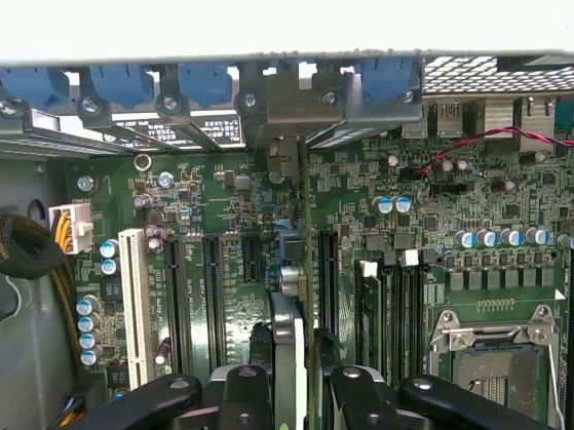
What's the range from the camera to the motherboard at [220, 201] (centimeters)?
21.4 centimeters.
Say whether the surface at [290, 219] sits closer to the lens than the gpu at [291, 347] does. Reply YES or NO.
NO.
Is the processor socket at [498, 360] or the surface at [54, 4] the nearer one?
The surface at [54, 4].
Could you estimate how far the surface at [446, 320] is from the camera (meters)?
0.229 meters.
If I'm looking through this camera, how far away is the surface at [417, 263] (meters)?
0.206 meters.
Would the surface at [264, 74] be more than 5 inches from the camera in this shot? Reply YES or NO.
NO.
